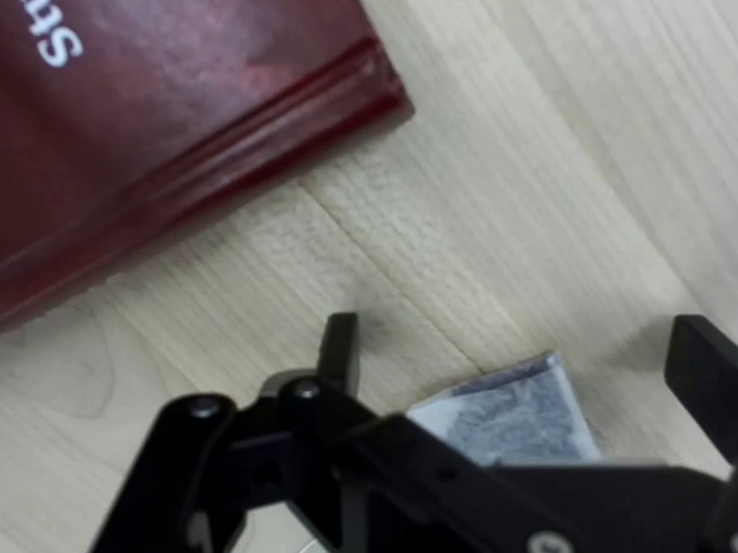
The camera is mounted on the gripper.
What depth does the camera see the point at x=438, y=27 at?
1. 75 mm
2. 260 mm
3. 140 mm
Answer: 3
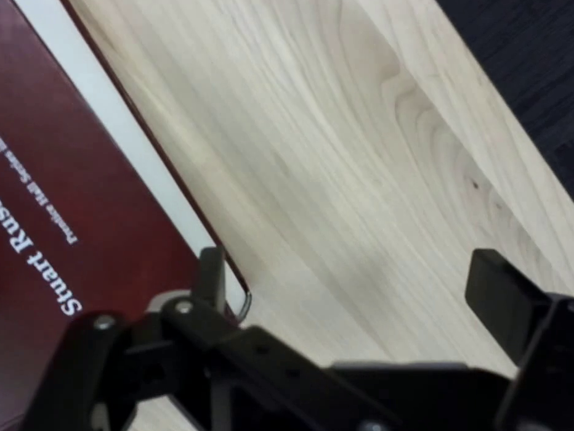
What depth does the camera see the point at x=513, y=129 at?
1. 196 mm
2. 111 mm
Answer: 1
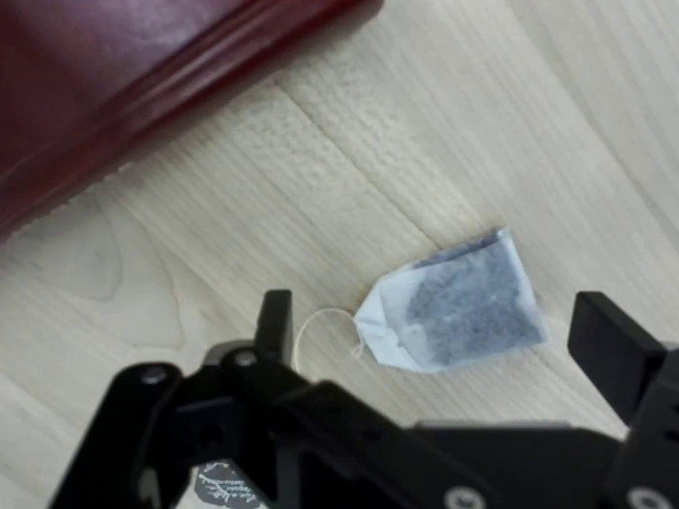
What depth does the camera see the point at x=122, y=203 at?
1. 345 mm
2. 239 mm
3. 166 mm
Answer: 3
